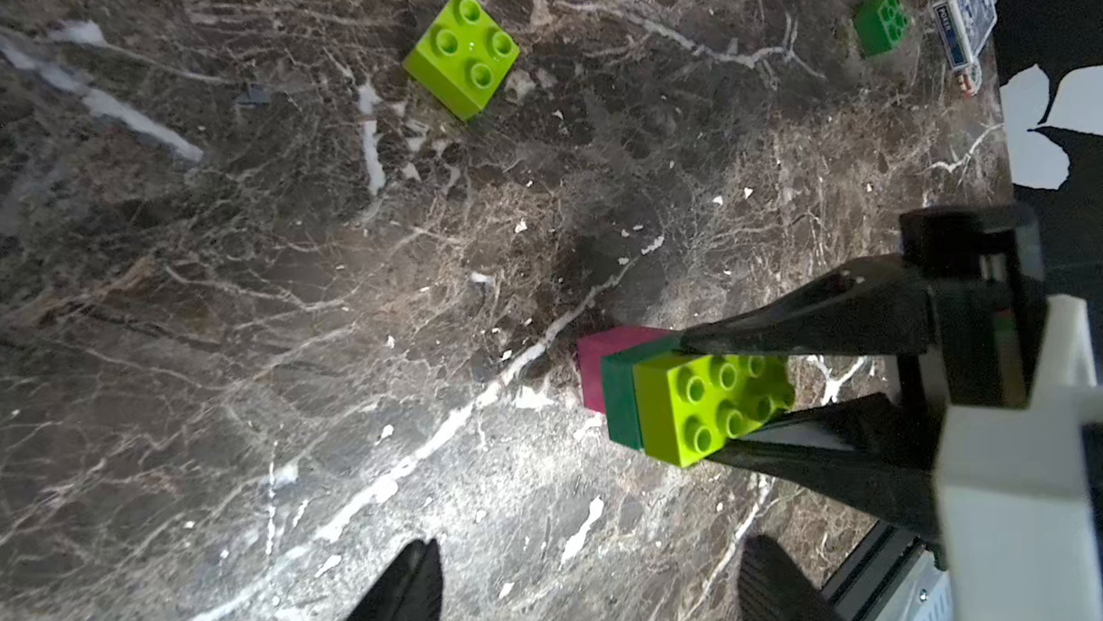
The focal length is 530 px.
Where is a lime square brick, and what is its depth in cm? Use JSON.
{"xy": [462, 57], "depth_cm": 20.0}
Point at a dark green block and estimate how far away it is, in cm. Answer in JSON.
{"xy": [618, 387], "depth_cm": 19.6}
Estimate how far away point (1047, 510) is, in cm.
7.9
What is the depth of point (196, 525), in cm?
16.4
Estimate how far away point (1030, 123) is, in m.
0.636
